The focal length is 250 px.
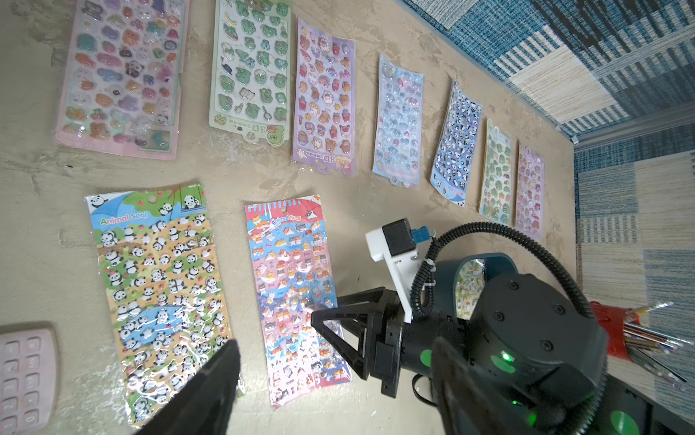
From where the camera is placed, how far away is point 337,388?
32.3 cm

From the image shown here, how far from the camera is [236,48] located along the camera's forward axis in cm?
29.6

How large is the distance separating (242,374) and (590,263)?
0.864 m

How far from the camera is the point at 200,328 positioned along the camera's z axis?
0.257 metres

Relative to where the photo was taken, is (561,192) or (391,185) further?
(561,192)

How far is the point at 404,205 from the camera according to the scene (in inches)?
15.91

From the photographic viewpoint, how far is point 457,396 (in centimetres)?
8.0

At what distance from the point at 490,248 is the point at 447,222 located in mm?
125

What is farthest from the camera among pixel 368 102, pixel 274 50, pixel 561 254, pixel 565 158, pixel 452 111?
pixel 565 158

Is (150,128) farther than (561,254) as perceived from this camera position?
No

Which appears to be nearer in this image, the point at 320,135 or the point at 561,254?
the point at 320,135

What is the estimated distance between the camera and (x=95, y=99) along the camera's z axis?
0.229 meters

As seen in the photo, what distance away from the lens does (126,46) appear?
24.4 centimetres

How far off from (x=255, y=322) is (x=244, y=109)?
238mm

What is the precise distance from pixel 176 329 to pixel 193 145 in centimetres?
18.4

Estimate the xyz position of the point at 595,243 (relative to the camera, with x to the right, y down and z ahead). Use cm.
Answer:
(65.7, 6.3, 68.3)

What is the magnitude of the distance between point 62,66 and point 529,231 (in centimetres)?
77.7

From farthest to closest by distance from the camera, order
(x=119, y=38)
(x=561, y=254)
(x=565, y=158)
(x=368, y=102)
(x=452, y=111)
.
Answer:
(x=565, y=158), (x=561, y=254), (x=452, y=111), (x=368, y=102), (x=119, y=38)

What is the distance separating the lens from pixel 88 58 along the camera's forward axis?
0.748 ft

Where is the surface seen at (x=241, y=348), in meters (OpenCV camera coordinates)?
(-0.119, 0.136, 0.273)

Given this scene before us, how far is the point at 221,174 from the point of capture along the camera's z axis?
0.913 ft

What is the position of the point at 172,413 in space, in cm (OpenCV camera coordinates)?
(-4.4, 4.7, 6.2)

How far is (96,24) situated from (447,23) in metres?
0.568
